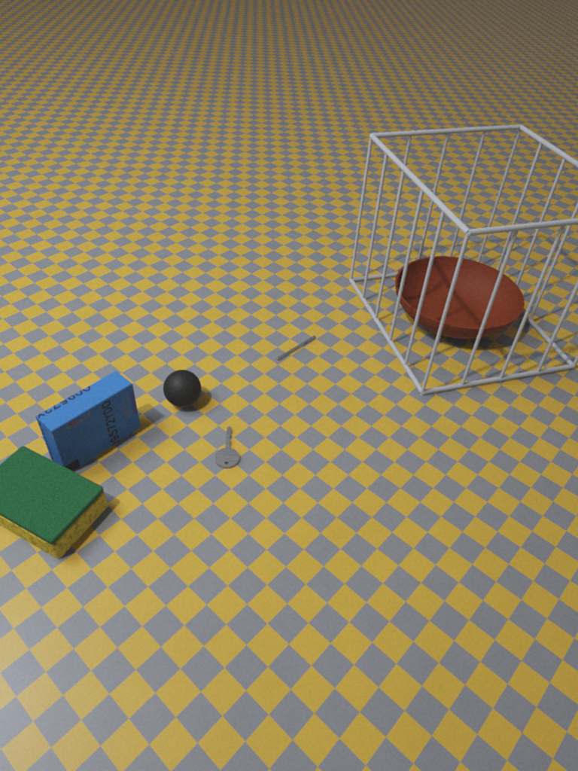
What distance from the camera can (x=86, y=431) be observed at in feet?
1.89

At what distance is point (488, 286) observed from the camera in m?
0.83

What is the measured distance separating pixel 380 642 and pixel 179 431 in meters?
0.30

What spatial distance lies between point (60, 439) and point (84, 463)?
53 mm

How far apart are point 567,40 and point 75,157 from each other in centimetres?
190.6

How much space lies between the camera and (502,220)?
3.400ft

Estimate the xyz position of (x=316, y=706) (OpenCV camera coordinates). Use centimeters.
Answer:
(2.1, 24.6, 43.9)

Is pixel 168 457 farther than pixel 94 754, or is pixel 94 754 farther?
pixel 168 457

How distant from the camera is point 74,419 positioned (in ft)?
1.82

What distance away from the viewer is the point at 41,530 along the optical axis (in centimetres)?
50.3

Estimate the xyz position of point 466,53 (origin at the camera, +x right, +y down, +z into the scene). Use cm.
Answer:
(58.4, -109.5, 189.3)

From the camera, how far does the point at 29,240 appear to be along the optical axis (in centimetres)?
91.1

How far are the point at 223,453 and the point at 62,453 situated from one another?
0.16m

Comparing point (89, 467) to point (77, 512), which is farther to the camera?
point (89, 467)

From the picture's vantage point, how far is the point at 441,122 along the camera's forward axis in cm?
139.8

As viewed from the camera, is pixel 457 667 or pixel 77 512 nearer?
pixel 457 667

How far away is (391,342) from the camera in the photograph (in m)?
0.76
